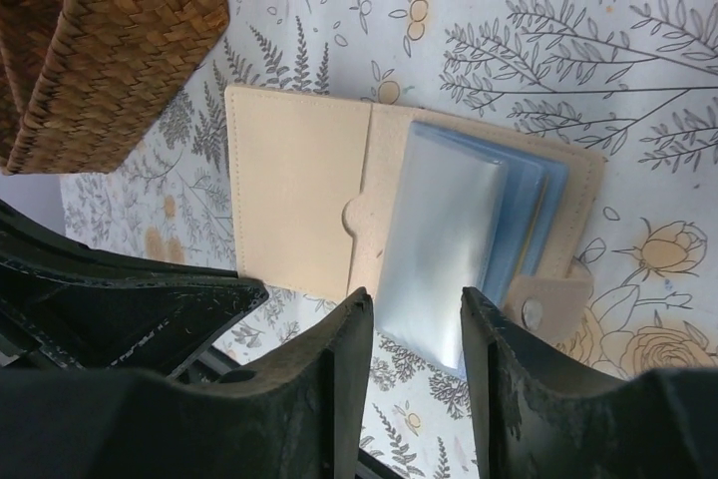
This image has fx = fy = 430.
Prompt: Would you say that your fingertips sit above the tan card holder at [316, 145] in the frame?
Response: No.

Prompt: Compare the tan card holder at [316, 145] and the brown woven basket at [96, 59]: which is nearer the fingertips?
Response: The tan card holder.

